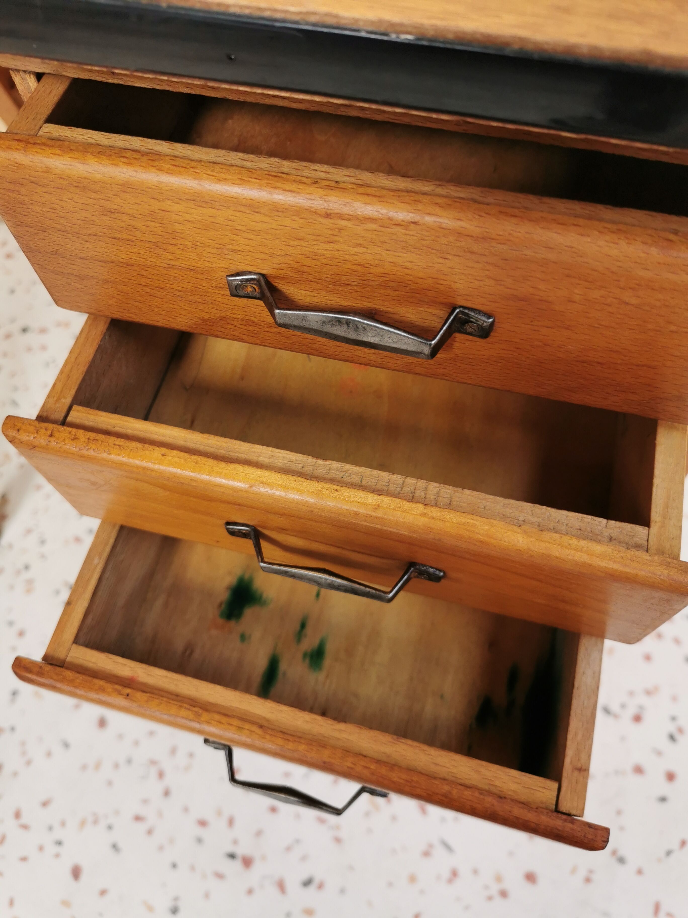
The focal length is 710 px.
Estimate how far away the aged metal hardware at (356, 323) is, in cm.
33.4
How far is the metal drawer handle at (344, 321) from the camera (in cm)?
33.4
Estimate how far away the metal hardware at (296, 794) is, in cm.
46.1
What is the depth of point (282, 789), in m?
0.451
